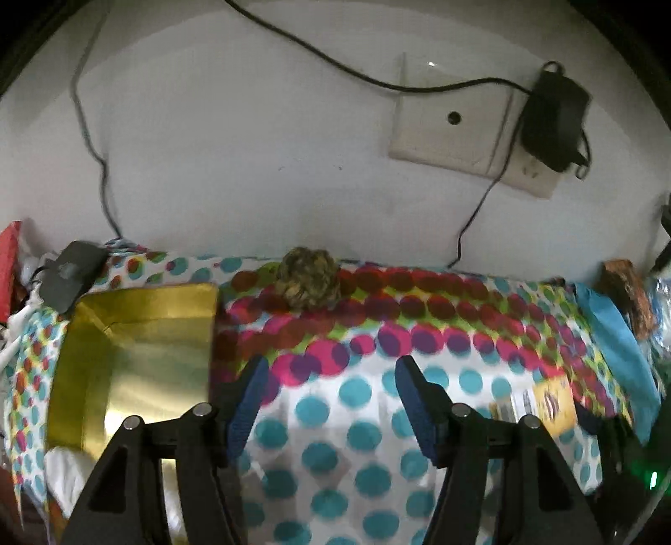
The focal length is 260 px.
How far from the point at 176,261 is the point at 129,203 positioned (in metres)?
0.090

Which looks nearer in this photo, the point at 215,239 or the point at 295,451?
the point at 295,451

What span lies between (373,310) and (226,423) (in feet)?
0.568

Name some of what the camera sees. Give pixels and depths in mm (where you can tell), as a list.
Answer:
- black plug [553,121]
- gold metal tin [139,356]: 173 mm
- brown woven ball [308,283]: 183 mm

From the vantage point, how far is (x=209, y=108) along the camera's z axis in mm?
142

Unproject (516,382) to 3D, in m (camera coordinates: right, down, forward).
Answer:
(0.170, 0.086, 0.180)

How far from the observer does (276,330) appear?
0.677 ft

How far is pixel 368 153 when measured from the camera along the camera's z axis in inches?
6.87

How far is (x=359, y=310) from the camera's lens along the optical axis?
0.730 ft

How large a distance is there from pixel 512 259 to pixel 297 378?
0.263 metres

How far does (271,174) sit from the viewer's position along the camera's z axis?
0.626 ft

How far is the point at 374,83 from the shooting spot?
0.419 ft

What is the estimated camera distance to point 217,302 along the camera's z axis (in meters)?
0.157

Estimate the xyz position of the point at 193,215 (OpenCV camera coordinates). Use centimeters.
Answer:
(-13.6, -7.3, 22.2)

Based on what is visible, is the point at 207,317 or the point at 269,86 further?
the point at 207,317

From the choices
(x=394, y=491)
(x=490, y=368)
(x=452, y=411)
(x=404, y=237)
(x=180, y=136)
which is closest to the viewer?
(x=452, y=411)

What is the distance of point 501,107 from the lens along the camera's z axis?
0.397 ft

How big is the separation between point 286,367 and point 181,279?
0.480 feet
